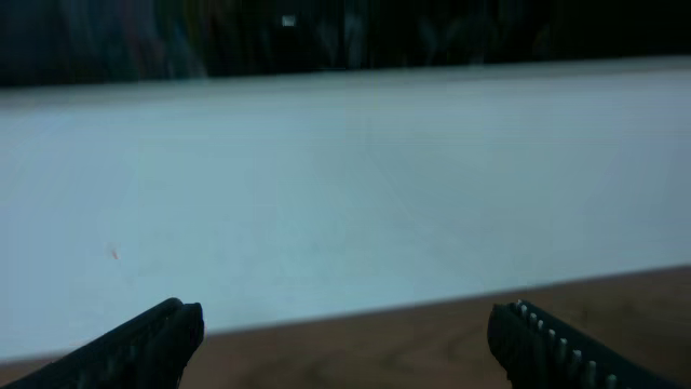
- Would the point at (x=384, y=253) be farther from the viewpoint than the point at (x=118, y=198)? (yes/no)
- Yes.
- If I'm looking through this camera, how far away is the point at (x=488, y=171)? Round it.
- Roughly 52 cm.
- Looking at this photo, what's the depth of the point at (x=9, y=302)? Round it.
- Its depth is about 48 cm.
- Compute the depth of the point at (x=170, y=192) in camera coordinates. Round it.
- It's about 46 cm away.
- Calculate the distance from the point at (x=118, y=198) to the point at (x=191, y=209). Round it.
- About 9 cm apart.
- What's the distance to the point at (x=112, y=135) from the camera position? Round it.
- Estimated at 42 cm.
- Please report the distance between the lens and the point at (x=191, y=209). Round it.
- 47 cm.
